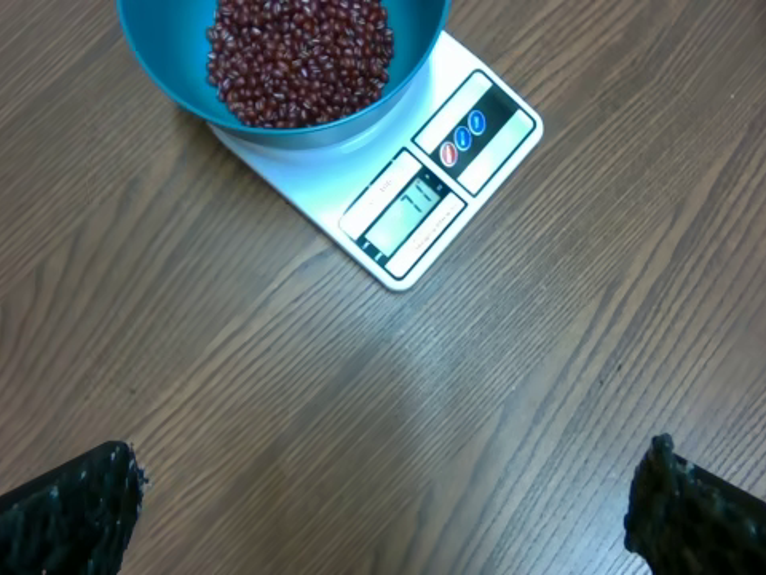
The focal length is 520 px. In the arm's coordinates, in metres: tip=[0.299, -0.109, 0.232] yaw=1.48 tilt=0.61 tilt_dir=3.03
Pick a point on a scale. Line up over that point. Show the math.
Scale: at (423, 202)
Spot straight below the gripper: (387, 397)
Error right in the image ≈ 0.022 m
Error up in the image ≈ 0.123 m
Image right, in the arm's axes = (cos(yaw), sin(yaw)) = (cos(1.48), sin(1.48)) = (0.091, 0.996)
Image up, in the arm's axes = (-sin(yaw), cos(yaw)) = (-0.996, 0.091)
Move = error right * image right + error up * image up = 0.022 * (0.091, 0.996) + 0.123 * (-0.996, 0.091) = (-0.121, 0.033) m
Target = tip + move = (0.299, -0.109) + (-0.121, 0.033) = (0.178, -0.076) m
Distance to move = sqrt((-0.121)^2 + 0.033^2) = 0.125 m
Lined up before moving (within 0.02 m)? 0.125 >= 0.02, so no
